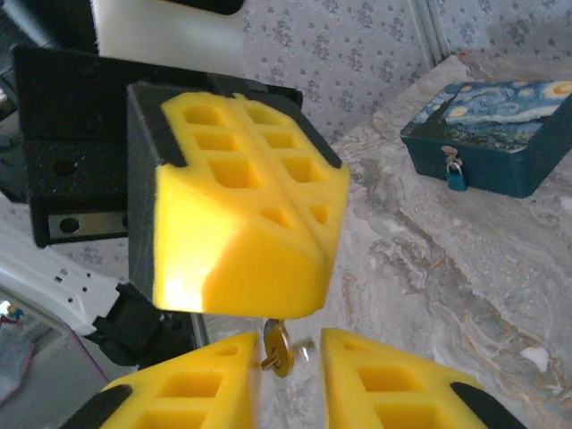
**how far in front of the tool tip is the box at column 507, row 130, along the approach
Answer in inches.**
13.1 in

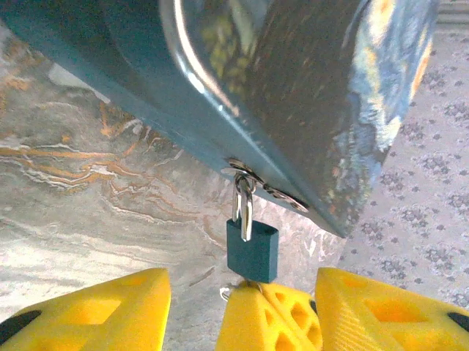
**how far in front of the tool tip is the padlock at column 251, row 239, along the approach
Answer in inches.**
1.2 in

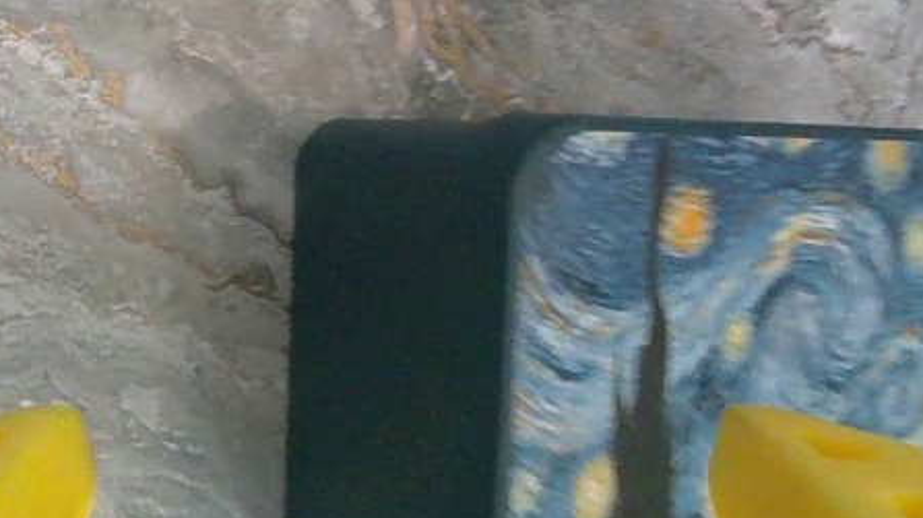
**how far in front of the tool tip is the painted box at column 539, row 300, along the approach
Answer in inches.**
1.2 in

